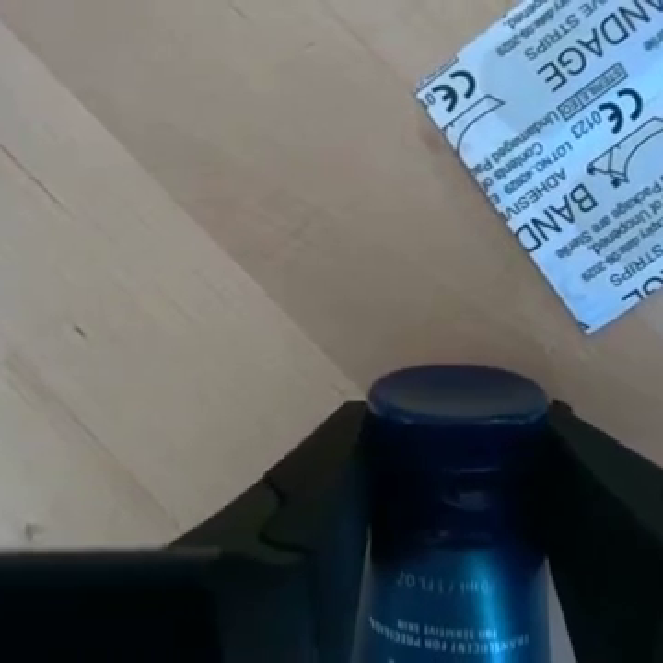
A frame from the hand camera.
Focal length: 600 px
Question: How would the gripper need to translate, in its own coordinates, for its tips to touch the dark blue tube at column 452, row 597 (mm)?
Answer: Left by 3 millimeters, down by 10 millimeters and back by 30 millimeters.

